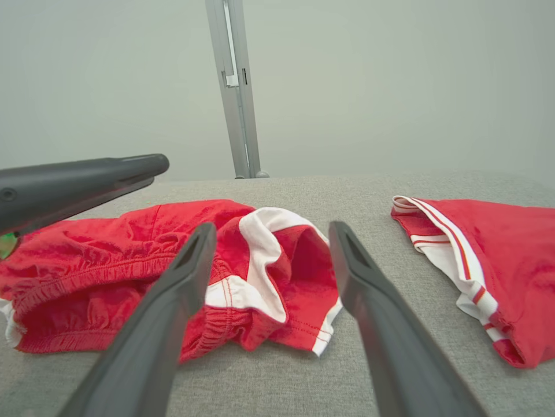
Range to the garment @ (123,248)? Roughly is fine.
24 cm
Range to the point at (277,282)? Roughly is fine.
22 cm
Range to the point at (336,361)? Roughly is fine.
20 cm
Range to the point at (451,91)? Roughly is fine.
66 cm
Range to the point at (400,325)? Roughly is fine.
7 cm
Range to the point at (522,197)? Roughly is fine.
37 cm
